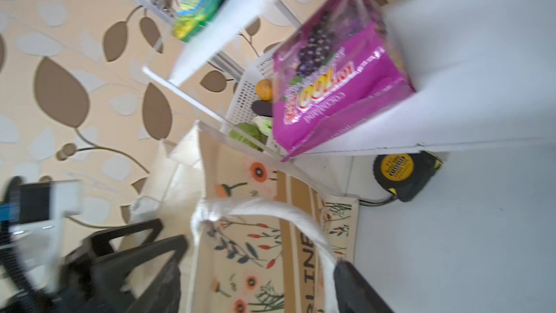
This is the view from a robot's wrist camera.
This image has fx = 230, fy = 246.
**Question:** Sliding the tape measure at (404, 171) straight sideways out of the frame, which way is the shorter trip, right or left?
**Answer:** right

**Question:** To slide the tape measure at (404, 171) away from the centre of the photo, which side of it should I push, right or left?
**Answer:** left

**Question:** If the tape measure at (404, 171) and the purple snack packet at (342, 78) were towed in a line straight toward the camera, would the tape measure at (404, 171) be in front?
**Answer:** no

